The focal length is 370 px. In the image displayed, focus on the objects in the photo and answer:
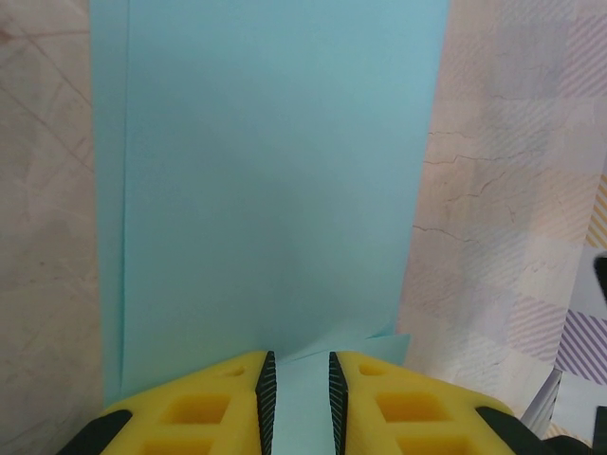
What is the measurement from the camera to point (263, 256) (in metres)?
0.082

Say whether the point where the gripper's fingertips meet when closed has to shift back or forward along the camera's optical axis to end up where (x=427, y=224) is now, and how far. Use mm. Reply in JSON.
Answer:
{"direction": "forward", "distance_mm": 46}

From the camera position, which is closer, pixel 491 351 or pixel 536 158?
pixel 536 158

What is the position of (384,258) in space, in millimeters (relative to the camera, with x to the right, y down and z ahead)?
(27, 9, 117)

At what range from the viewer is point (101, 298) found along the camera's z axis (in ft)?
0.206

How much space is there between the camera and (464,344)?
0.650 ft

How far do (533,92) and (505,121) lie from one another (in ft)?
0.121

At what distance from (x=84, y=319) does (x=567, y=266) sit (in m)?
0.423

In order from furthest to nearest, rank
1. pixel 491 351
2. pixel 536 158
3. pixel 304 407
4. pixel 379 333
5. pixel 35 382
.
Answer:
pixel 491 351 > pixel 536 158 > pixel 379 333 > pixel 304 407 > pixel 35 382

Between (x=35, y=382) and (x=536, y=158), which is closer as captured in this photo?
(x=35, y=382)

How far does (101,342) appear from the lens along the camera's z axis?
0.064m

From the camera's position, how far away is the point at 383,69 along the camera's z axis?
0.099 metres

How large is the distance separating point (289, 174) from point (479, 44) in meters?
0.105

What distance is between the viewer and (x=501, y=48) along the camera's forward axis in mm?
151

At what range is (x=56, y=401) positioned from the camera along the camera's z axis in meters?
0.061

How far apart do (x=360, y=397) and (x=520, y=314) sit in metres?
0.256

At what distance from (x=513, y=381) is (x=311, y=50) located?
0.327 meters

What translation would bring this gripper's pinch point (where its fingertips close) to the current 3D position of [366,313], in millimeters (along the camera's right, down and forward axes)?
(21, -9, 24)

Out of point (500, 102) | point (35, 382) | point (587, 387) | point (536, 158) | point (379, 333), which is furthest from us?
point (587, 387)

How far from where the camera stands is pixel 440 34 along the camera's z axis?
0.386 ft

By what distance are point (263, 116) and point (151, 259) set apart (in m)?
0.035

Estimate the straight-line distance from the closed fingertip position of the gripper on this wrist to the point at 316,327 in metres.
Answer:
0.012

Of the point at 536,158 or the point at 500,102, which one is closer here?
the point at 500,102

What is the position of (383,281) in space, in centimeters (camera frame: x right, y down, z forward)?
(2.7, 1.7, 11.9)

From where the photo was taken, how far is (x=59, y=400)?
62 mm

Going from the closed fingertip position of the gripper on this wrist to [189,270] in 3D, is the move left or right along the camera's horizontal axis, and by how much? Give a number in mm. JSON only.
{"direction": "left", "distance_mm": 22}

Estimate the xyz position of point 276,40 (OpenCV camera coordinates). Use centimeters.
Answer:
(-0.4, -3.8, 7.5)
